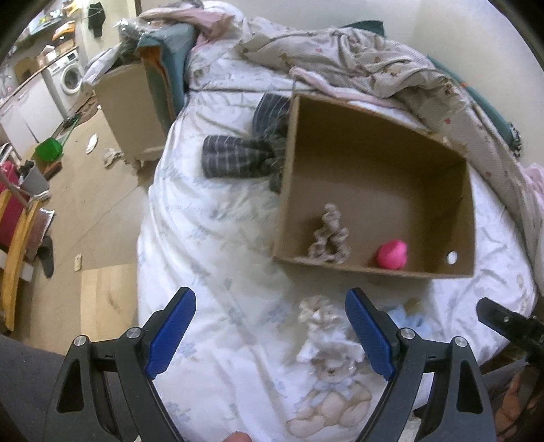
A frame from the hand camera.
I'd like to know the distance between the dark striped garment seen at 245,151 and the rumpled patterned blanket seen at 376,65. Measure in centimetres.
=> roughly 63.4 cm
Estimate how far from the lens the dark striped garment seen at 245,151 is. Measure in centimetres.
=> roughly 33.4 cm
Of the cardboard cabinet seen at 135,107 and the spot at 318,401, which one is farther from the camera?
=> the cardboard cabinet seen at 135,107
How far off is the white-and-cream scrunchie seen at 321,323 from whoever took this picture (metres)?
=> roughly 0.194 m
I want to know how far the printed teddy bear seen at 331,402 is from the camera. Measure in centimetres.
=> roughly 17.6 cm
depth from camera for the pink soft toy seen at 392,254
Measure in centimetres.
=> roughly 24.7 cm
